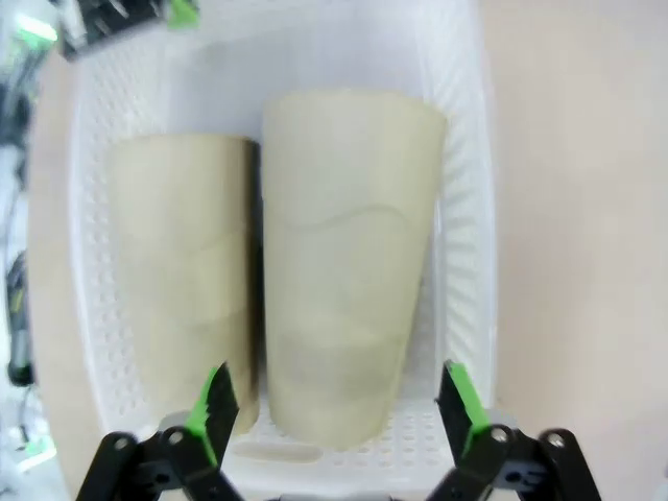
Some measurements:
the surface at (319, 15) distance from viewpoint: 21.5 cm
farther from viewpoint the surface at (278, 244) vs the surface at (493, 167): The surface at (493, 167)
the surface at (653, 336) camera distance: 18.9 cm
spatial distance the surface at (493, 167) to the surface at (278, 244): 13.3 cm
